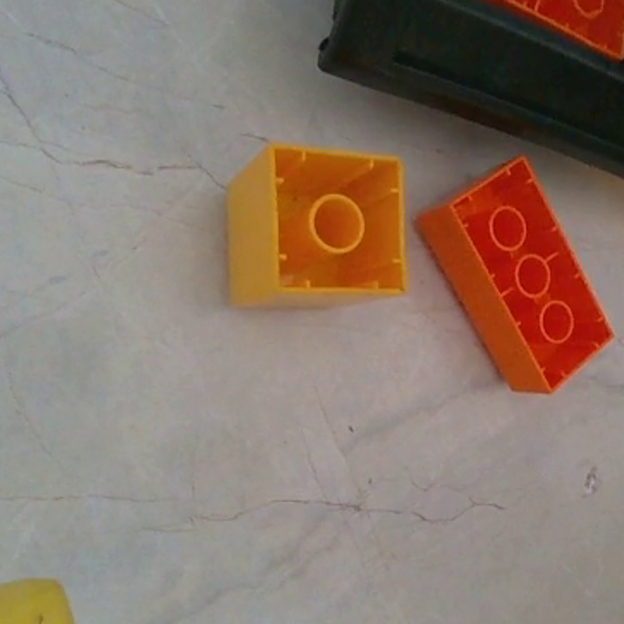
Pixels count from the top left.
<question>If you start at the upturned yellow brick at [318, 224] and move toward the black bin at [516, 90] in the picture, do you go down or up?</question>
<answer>up</answer>
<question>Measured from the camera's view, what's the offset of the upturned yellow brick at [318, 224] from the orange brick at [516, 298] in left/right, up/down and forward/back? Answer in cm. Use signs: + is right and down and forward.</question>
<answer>(-5.3, -1.3, -4.7)</answer>
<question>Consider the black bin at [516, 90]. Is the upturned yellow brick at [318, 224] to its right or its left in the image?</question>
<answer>left</answer>
